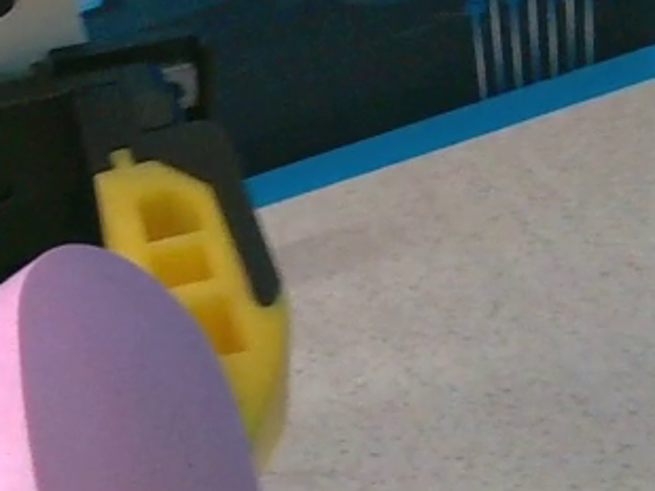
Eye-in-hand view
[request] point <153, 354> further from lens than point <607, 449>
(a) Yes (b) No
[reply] b
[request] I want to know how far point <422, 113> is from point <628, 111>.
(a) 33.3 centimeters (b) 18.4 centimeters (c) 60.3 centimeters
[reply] b
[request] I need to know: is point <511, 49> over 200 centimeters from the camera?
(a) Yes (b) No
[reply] b
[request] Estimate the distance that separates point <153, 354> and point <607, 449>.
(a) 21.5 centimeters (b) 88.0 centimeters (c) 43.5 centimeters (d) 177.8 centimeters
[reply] c
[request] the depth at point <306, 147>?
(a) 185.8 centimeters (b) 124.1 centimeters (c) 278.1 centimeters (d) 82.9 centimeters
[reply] d
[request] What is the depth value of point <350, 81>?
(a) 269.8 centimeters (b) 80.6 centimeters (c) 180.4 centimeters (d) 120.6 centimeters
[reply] b
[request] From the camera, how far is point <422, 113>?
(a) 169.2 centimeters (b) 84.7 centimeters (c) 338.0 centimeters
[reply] b
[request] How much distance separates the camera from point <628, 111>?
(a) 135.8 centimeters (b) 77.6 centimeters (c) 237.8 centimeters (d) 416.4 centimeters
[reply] b
